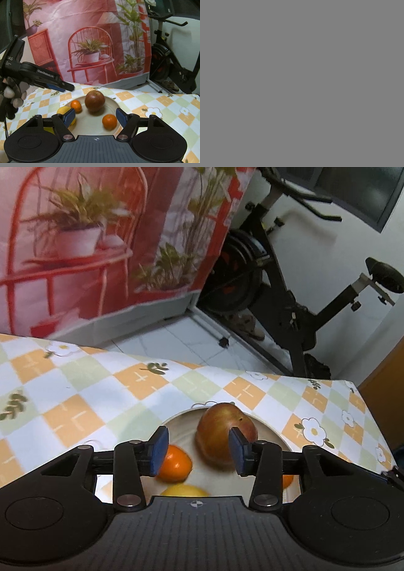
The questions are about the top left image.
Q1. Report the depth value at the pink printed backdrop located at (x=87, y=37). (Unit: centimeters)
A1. 74.6

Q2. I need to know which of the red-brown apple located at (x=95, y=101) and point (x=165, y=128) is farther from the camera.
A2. red-brown apple located at (x=95, y=101)

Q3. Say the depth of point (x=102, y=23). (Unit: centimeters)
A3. 72.0

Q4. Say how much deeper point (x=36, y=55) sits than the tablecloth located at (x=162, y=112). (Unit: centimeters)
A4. 43.8

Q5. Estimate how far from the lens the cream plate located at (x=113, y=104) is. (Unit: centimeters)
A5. 27.5

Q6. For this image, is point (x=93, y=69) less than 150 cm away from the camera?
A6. Yep.

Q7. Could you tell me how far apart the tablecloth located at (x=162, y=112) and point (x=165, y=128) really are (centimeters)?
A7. 22.4

